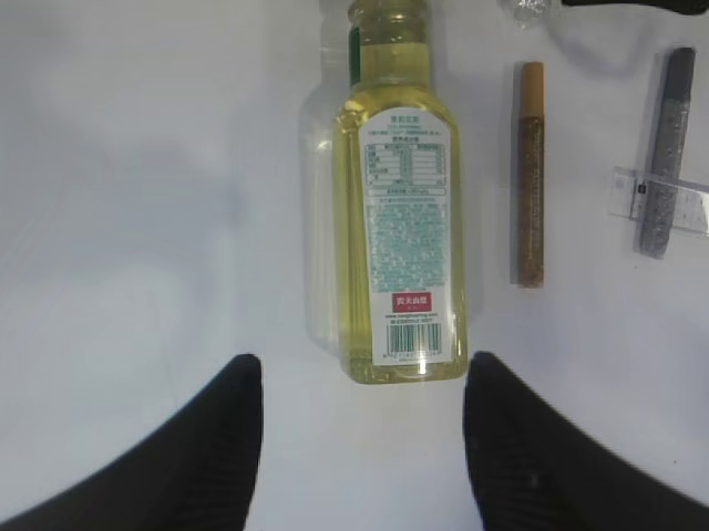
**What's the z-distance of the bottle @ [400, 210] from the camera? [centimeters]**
24.6 centimeters

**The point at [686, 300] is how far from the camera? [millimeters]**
336 millimeters

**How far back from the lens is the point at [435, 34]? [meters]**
0.314 meters

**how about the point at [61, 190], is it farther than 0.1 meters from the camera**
yes

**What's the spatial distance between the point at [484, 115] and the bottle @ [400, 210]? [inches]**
4.3 inches

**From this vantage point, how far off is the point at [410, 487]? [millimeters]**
306 millimeters

